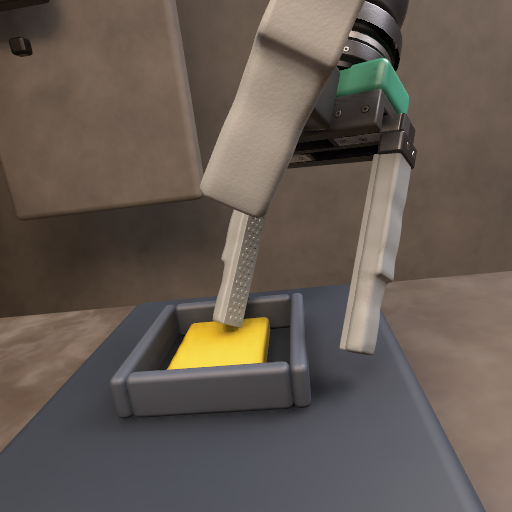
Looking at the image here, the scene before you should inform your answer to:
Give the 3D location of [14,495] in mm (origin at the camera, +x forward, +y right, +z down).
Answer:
(159, -93, 92)

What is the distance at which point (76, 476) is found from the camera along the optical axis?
164 mm

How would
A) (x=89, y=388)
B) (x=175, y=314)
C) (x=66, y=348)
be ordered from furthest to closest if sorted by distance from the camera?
1. (x=66, y=348)
2. (x=175, y=314)
3. (x=89, y=388)

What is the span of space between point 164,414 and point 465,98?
1450 mm

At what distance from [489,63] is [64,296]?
169.5 cm

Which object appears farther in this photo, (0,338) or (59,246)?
(59,246)

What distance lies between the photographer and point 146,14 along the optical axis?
1.00 meters

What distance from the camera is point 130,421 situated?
194mm

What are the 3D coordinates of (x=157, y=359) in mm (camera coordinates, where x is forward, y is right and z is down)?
(233, -55, 58)

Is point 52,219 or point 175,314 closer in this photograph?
point 175,314

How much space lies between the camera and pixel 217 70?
1358 mm

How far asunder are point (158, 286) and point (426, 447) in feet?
4.91

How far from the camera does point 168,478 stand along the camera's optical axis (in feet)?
0.52

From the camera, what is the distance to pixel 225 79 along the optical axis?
4.475ft

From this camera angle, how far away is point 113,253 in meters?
1.56

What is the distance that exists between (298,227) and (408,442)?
1.33m

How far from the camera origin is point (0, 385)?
0.31 meters

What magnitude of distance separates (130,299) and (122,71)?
2.834ft

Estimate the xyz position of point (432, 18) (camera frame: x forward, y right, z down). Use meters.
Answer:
(1.267, 0.539, -0.725)

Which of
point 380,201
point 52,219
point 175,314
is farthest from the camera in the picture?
point 52,219

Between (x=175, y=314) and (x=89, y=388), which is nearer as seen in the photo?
(x=89, y=388)

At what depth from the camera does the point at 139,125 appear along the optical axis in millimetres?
1075

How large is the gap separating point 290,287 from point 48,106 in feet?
3.14
